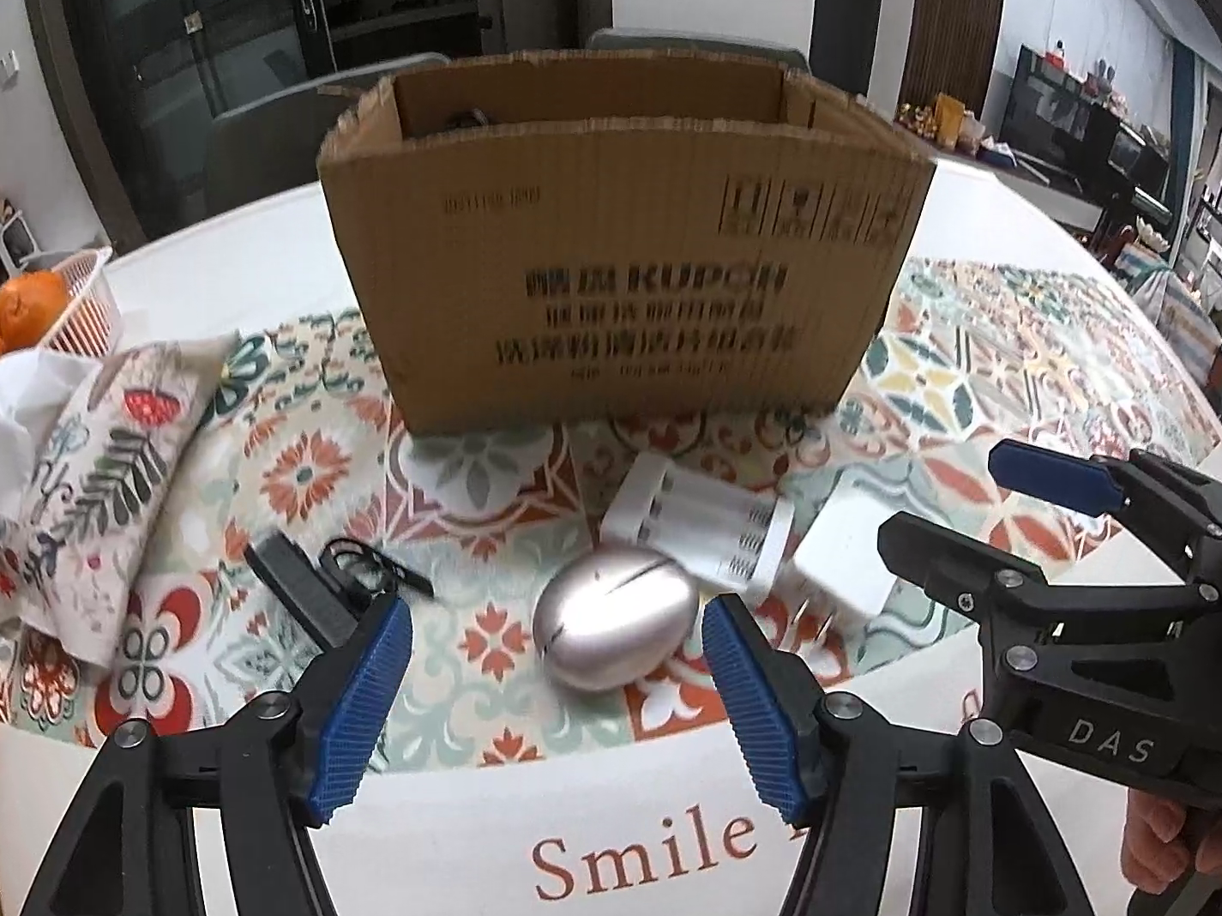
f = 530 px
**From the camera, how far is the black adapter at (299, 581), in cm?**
18.7 cm

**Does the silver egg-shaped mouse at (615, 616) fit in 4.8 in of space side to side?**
yep

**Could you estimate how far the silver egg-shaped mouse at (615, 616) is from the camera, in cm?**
17.4 cm

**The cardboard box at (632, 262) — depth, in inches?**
7.1 in

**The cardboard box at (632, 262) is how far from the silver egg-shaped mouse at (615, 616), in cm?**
12.5 cm

